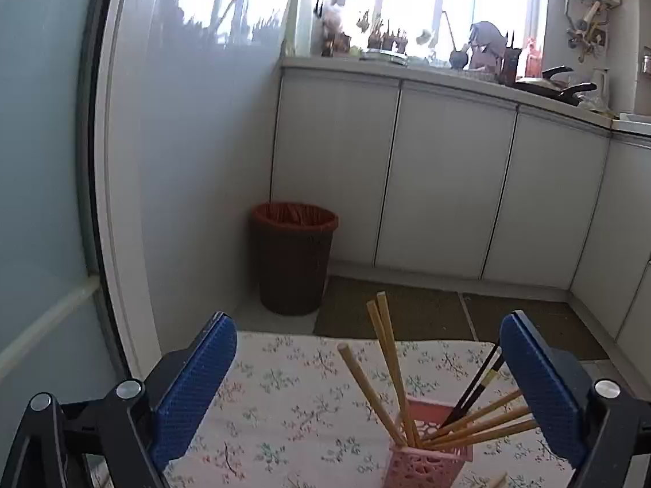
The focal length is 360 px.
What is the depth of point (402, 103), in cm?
109.0
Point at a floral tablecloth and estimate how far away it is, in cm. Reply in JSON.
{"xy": [285, 477], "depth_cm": 29.8}
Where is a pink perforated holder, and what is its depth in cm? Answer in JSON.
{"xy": [426, 469], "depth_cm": 26.8}
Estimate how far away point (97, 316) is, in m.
0.290
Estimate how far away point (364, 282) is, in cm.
129.8
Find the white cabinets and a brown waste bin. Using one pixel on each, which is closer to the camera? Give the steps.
White cabinets: at (446, 179), depth ≈ 115.8 cm
Brown waste bin: at (294, 256), depth ≈ 96.8 cm
Depths: 96.8 < 115.8
Closer to the camera: brown waste bin
